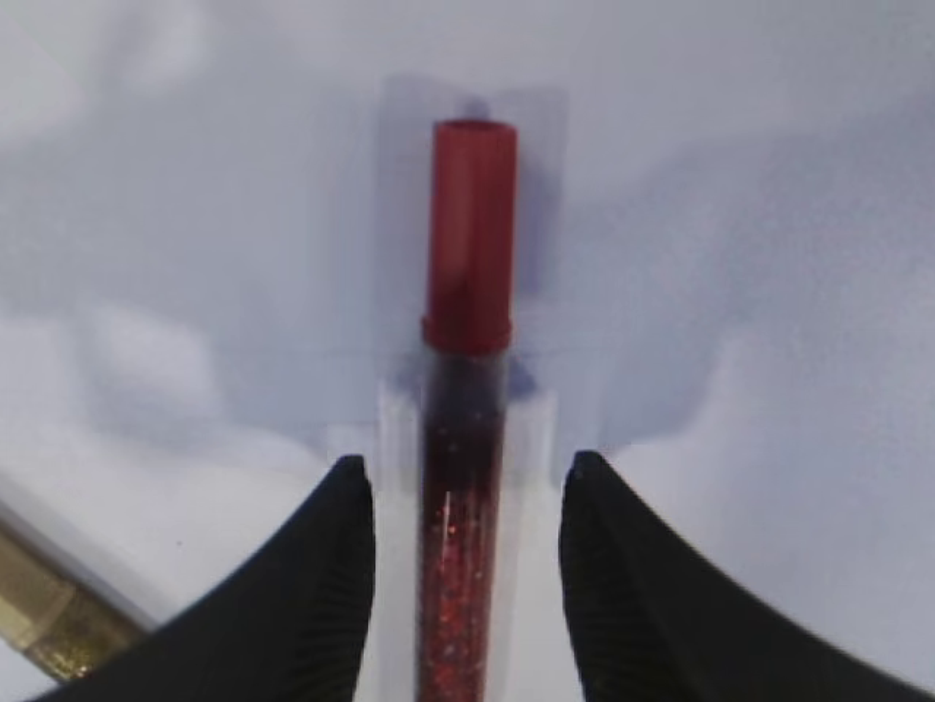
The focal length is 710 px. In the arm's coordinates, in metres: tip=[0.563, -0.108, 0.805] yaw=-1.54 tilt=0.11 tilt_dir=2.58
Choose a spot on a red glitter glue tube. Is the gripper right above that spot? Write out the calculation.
Red glitter glue tube: pixel (465, 325)
Spot straight below the gripper: (463, 473)
Error right in the image: about 0.000 m
Error up in the image: about 0.029 m
Image right, in the arm's axes = (cos(yaw), sin(yaw)) = (cos(-1.54), sin(-1.54)) = (0.031, -1.000)
Image up, in the arm's axes = (-sin(yaw), cos(yaw)) = (1.000, 0.031)
Move = error right * image right + error up * image up = 0.000 * (0.031, -1.000) + 0.029 * (1.000, 0.031) = (0.029, 0.001) m
Target = tip + move = (0.563, -0.108) + (0.029, 0.001) = (0.592, -0.107) m
Length of the move = sqrt(0.029^2 + 0.001^2) = 0.029 m
Lined up (within 0.02 m)? 0.029 >= 0.02, so no
